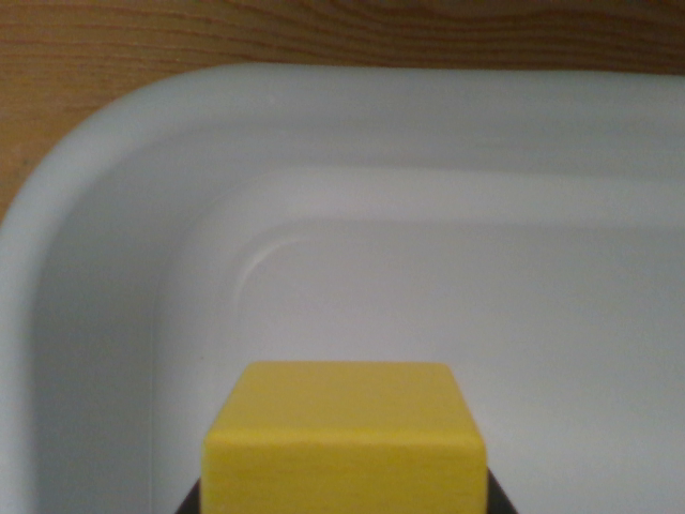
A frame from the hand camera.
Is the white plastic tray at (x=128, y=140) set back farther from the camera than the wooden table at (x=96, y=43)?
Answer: no
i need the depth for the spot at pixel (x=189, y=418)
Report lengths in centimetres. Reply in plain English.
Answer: The depth of the spot at pixel (x=189, y=418) is 33.5 cm.
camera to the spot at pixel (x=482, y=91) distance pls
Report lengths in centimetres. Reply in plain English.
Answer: From the viewpoint of this photo, the spot at pixel (x=482, y=91) is 19.0 cm away.
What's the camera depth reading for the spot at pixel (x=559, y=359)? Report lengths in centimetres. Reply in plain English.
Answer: Along the camera's viewing axis, the spot at pixel (x=559, y=359) is 32.2 cm out.
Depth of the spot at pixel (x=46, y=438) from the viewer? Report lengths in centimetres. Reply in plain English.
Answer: The spot at pixel (x=46, y=438) lies at roughly 24.0 cm from the camera.
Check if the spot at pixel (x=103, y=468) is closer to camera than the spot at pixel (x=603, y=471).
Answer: yes
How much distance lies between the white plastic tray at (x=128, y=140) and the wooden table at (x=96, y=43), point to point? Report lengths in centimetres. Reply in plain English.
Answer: In the real scene, the white plastic tray at (x=128, y=140) and the wooden table at (x=96, y=43) are separated by 14.1 cm, point to point.
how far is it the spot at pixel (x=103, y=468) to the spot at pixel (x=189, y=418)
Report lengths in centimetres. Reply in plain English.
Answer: Measured point to point, the spot at pixel (x=103, y=468) and the spot at pixel (x=189, y=418) are 5.8 cm apart.
